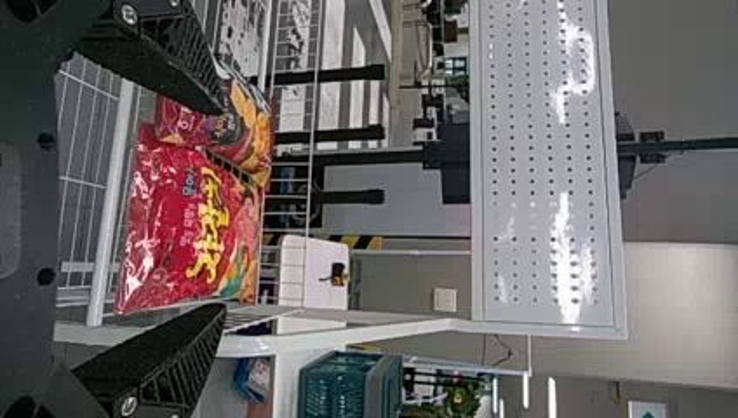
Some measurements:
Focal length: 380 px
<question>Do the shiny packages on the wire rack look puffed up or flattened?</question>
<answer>Puffed up</answer>
<question>Report the depth value at point (639, 255). Roughly is fine.</question>
<answer>180 cm.</answer>
<question>How much is the distance from the dark red bag at (248, 131) to point (406, 260)? Roughly is fine.</question>
<answer>176 cm.</answer>
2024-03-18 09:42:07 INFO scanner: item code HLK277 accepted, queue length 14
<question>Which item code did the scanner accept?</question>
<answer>The scanner accepted item code HLK277.</answer>
<question>Please report how much more distance separates the camera from the dark red bag at (248, 131) than from the red snack bag at (187, 230). Roughly is fine.</question>
<answer>8 cm.</answer>
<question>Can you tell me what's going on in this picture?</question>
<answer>A sideways view shows black gripper fingers near two shiny, colourful snack bags on a white wire rack, with a perforated white panel and a green crate nearby.</answer>
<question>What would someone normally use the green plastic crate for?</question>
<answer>It is normally used for holding and carrying things.</answer>
